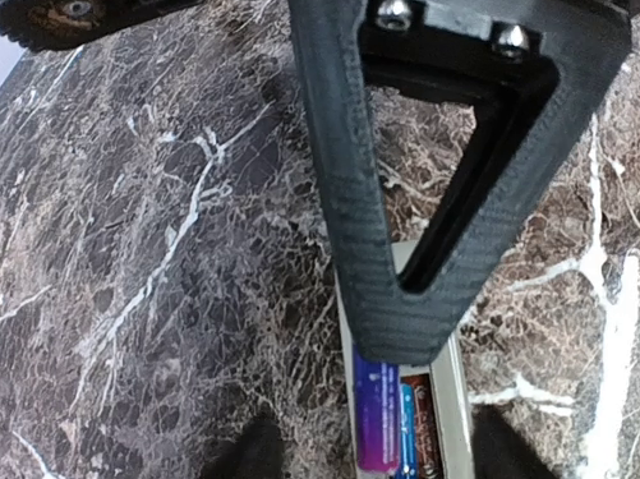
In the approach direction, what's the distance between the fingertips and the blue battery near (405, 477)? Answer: 1.1 inches.
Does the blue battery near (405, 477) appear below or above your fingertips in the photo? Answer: Below.
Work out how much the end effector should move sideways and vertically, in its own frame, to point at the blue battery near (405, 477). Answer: 0.5 inches to the right / 2.8 inches down.
